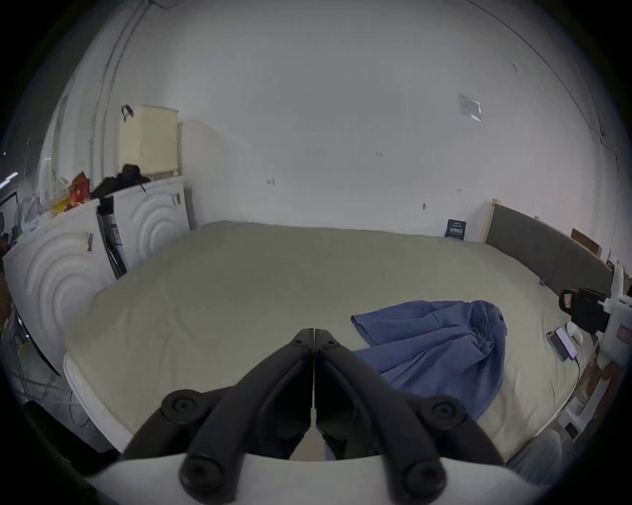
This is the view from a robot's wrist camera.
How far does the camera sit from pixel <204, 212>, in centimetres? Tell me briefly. Relative to the camera, pixel <204, 212> sits at a depth of 117.2 centimetres.
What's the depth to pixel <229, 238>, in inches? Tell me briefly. Pixel <229, 238> has a depth from the camera of 35.1 inches.
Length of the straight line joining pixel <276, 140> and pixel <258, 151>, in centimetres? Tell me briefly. The straight-line distance between pixel <276, 140> and pixel <258, 151> is 13.4 centimetres.
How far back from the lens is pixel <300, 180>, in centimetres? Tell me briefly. From where the picture was taken, pixel <300, 180> is about 105.8 centimetres away.
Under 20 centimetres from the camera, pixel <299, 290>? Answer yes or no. No.
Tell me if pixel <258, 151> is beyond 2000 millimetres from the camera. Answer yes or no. No.
